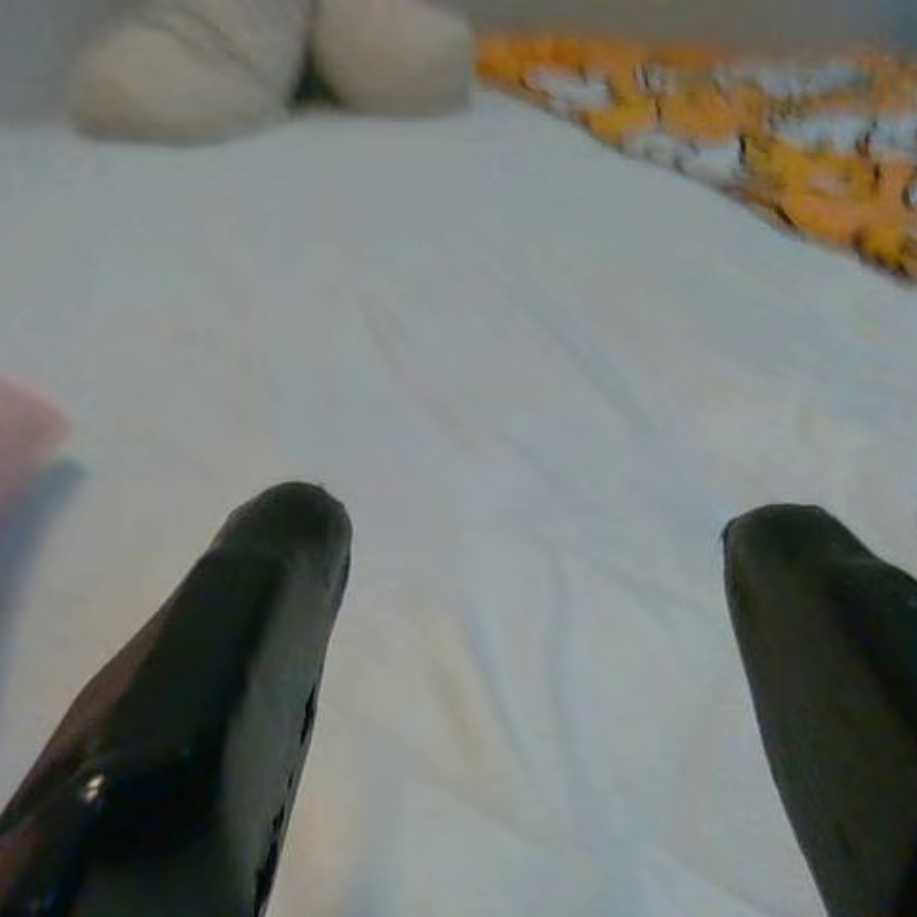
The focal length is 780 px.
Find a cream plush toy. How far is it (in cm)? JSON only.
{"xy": [190, 71], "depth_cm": 84.7}
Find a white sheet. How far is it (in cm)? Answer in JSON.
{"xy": [543, 354], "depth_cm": 47.7}
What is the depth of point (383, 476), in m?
0.375
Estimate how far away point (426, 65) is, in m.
0.918
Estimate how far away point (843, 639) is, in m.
0.071
